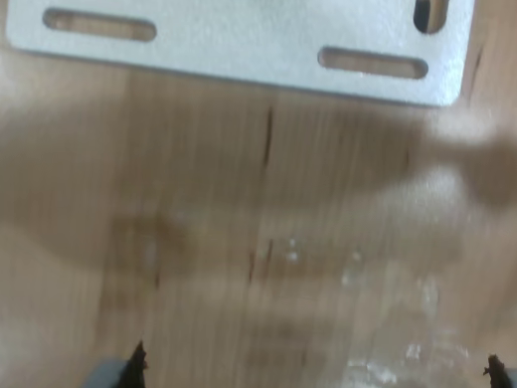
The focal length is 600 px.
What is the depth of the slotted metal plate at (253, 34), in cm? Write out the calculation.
Physical span ≈ 12.0 cm
Edges: (11, 45), (467, 45)
Span in pixels = 467 - 11 = 456 px
Distance from the camera = focal length × physical span / span in pixels = 600 × 12.0 / 456 = 15.8 cm
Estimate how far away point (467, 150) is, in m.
0.175
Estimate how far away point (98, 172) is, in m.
0.169
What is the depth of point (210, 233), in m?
0.173
